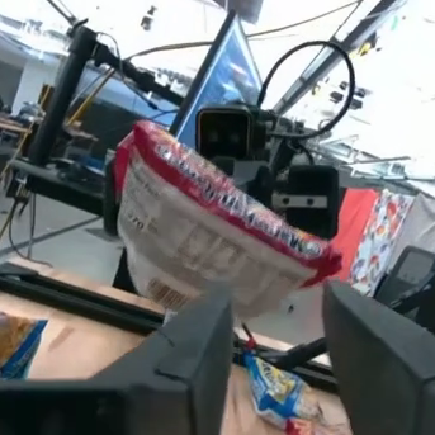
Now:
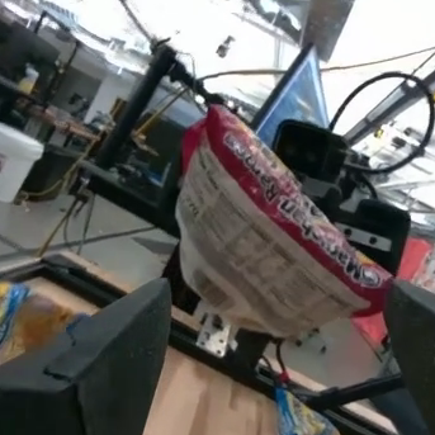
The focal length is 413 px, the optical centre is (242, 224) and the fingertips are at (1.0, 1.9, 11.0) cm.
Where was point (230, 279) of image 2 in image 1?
[187, 280]
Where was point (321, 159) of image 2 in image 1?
[244, 140]
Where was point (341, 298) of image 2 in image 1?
[291, 272]
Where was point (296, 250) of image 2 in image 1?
[242, 239]
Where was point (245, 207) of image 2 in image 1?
[189, 209]
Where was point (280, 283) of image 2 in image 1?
[235, 272]
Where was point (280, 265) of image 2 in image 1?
[231, 256]
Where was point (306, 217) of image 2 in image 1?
[245, 207]
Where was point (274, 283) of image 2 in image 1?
[229, 273]
